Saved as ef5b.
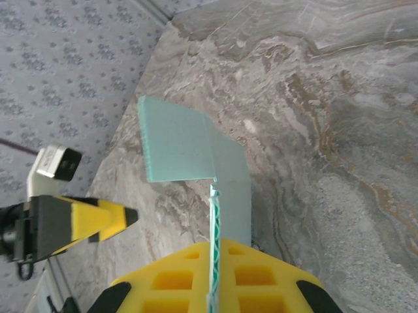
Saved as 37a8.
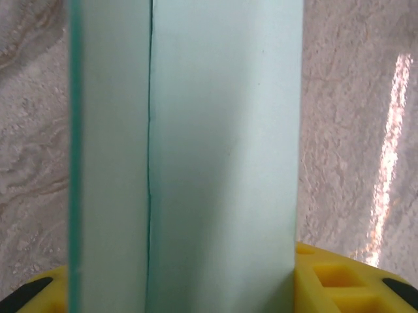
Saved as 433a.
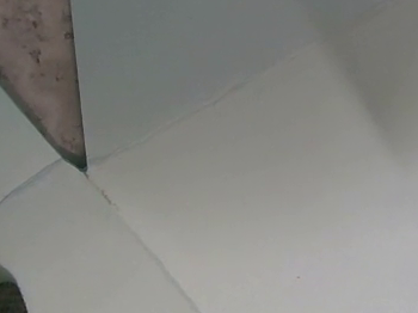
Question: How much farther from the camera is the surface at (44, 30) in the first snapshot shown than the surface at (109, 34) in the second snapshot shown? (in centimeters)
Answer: 53.1

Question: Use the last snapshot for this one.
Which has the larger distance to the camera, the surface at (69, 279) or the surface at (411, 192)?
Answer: surface at (411, 192)

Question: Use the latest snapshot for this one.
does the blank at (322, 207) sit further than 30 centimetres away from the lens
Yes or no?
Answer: no

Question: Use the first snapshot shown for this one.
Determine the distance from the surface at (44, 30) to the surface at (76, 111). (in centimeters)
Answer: 19.6

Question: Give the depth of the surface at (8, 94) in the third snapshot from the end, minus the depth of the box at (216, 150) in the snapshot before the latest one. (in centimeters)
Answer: 51.0

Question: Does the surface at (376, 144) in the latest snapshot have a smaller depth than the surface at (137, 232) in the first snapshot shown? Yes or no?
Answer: yes

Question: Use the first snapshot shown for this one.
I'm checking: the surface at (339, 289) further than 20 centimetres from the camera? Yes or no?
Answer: yes

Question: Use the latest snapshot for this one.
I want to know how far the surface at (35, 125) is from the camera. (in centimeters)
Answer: 8.4

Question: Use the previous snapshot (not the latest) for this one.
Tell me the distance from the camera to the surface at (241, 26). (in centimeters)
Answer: 6.2

